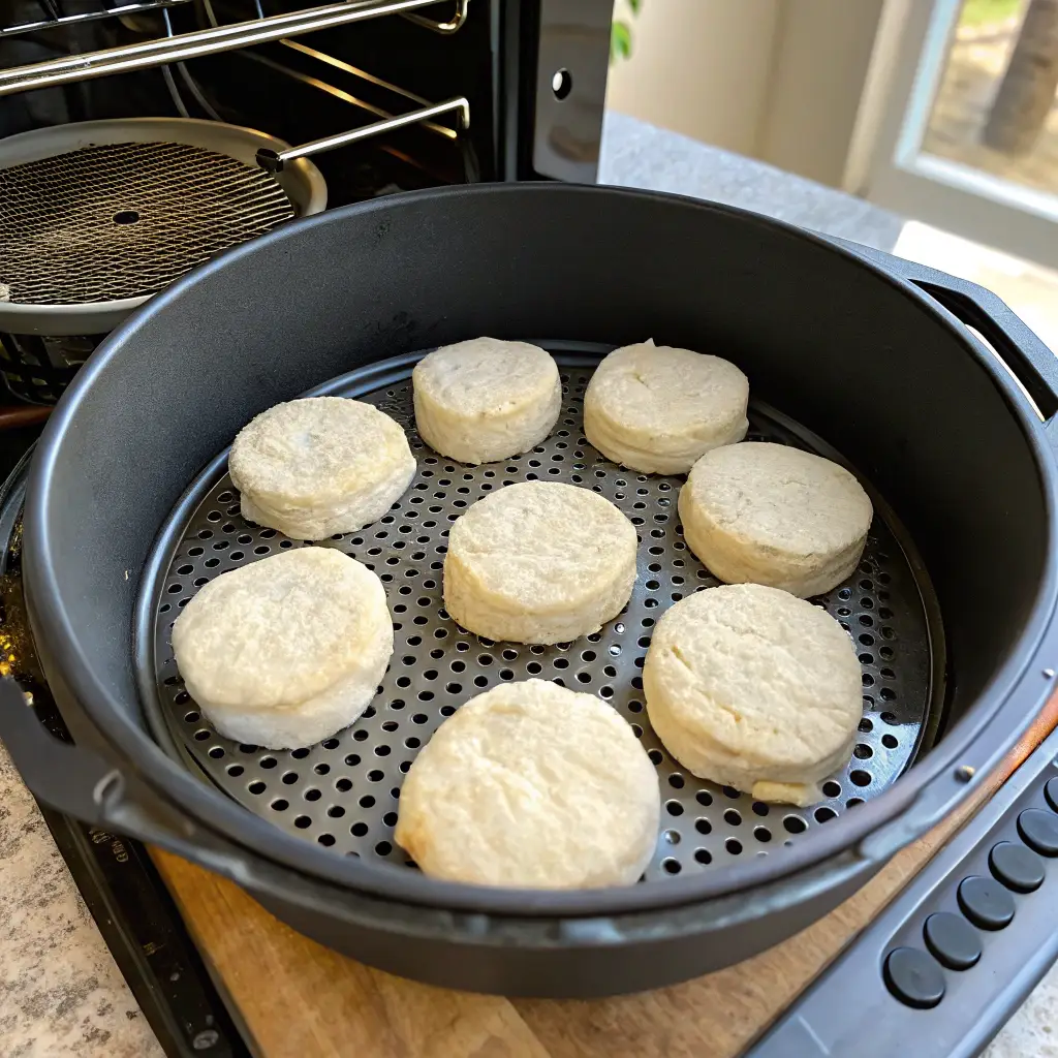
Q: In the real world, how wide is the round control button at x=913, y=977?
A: Somewhere near 0.016 meters.
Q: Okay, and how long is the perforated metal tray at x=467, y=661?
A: It's about 0.228 meters long.
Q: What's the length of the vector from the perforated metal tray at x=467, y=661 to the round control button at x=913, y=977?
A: About 0.146 meters, straight-line.
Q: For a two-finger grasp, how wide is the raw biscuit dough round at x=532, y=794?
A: About 0.062 meters, judging by the image.
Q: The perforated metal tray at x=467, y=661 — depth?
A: Its depth is about 0.397 meters.
